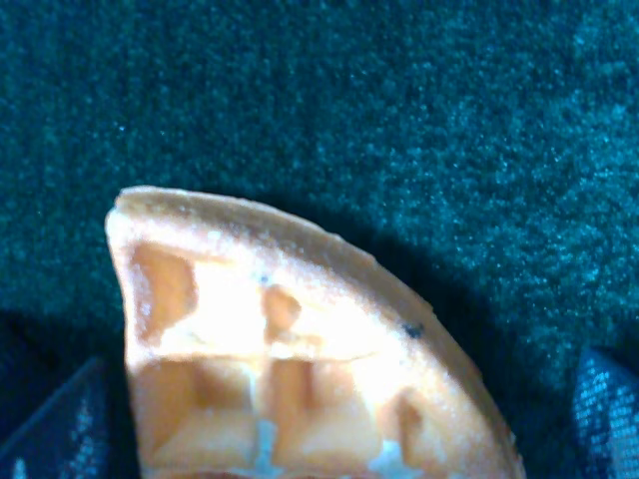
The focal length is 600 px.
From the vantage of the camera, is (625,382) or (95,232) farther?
(95,232)

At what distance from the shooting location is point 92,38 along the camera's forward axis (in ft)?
0.451

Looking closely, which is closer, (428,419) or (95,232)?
(428,419)

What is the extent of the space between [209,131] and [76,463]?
78mm

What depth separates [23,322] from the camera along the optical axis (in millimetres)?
149

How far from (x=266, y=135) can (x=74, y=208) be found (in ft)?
0.161

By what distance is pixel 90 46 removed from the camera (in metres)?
0.138

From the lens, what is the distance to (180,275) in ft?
0.364

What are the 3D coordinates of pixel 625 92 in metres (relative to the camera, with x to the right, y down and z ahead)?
(0.066, -0.032, 0.129)

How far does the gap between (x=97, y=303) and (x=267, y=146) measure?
57mm

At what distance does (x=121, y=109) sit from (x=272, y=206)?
0.135ft

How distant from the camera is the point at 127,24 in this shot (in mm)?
136

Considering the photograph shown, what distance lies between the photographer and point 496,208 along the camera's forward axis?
5.31 inches

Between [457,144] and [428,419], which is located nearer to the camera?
[428,419]

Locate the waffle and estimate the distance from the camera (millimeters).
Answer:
(289, 349), 109 millimeters

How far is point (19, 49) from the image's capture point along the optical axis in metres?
0.139

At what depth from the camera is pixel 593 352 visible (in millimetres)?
128

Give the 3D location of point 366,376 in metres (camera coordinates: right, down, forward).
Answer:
(0.009, 0.024, 0.110)
